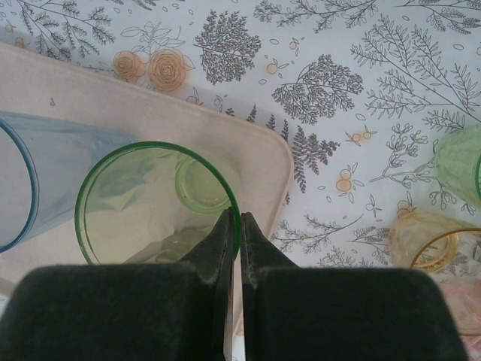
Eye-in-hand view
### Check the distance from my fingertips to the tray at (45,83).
27.3 cm

